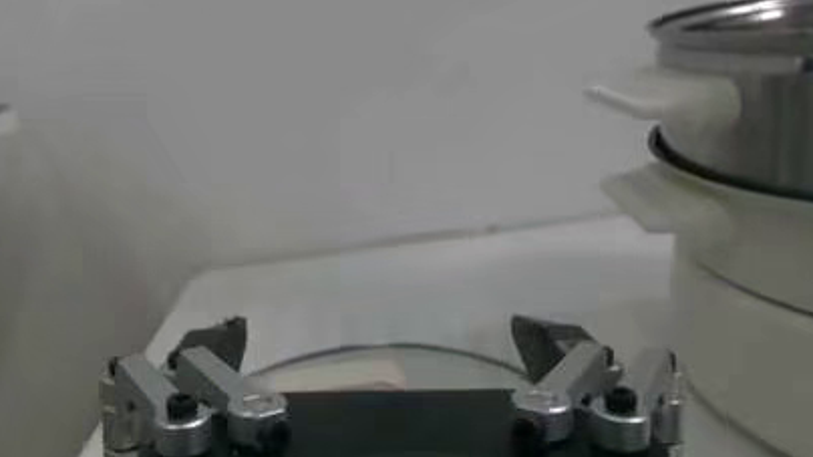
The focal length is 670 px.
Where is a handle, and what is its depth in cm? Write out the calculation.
Position in the image: (691, 101)
Endpoints: (591, 87), (738, 108)
Apparent span = sqrt((738 - 591)^2 + (108 - 87)^2) = 148 px
Real span ≈ 7.4 cm
Distance = focal length * real span / apparent span = 670 * 7.4 / 148 = 33.5 cm
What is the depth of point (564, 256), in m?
0.618
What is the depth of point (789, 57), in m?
0.275
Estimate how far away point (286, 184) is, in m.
0.716
